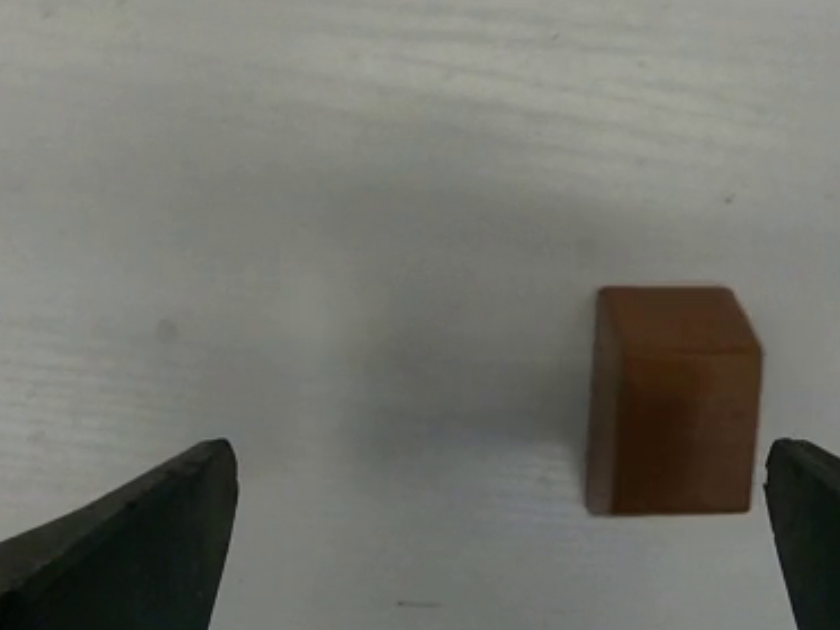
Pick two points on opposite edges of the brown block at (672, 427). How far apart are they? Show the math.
Physical span ≈ 4.6 cm
Edge pixels: (668, 512), (681, 288)
Span in the image = √((681 - 668)² + (512 - 288)²) = 224 px
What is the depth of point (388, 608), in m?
0.20
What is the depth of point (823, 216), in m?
0.19
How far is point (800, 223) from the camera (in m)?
0.19
